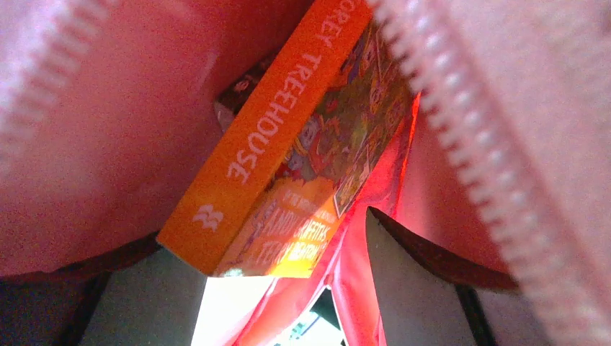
What's the depth to the spot at pixel (532, 297)? Round it.
Answer:
Roughly 5 cm.
How far away from the viewer does the spot at pixel (201, 235) sit? Round it.
Answer:
Its depth is about 8 cm.
The spot at pixel (532, 297) and the spot at pixel (201, 235): distance? Round it.
Answer:
Roughly 7 cm in a straight line.
